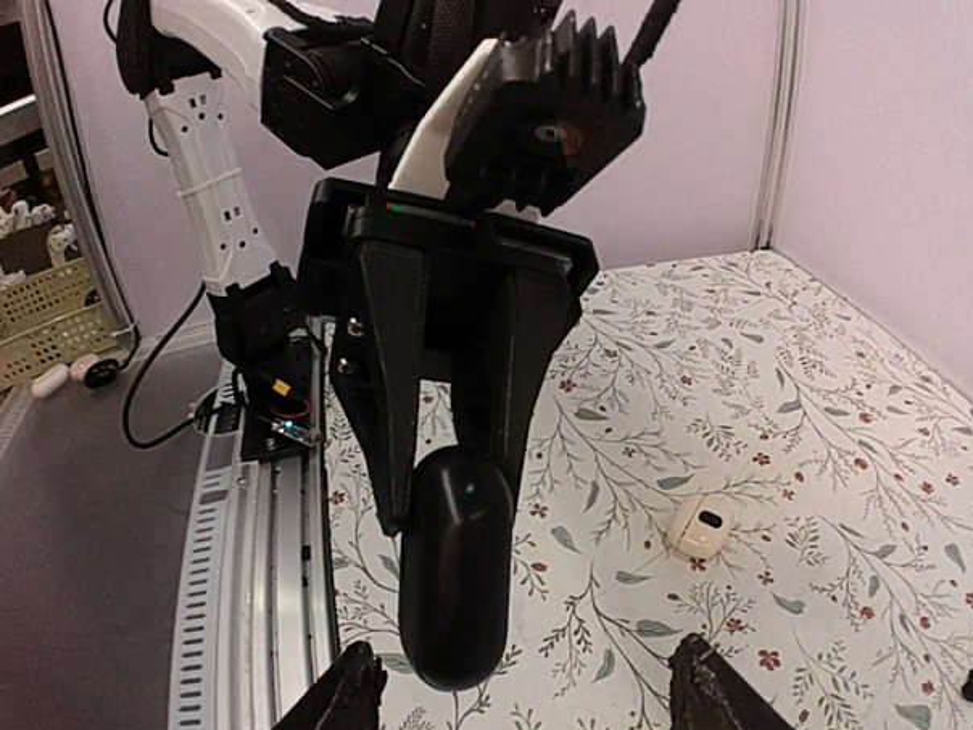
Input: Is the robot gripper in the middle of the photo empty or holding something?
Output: It is holding something between its two fingers.
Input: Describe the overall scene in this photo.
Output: A black and white robot arm reaches over a work surface enclosed by pale walls with metal framing. Part of the surface has a white covering with a leaf and flower print, and the rest is plain grey. A yellowish perforated basket, cables and metal rails can be seen on the left.
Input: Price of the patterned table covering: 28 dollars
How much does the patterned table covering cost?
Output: The patterned table covering costs 28 dollars.
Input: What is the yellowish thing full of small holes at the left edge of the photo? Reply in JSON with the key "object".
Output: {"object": "perforated plastic basket"}
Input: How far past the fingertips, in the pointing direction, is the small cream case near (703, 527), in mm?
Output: 238
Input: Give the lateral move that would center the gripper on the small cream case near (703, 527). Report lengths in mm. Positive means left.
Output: -137
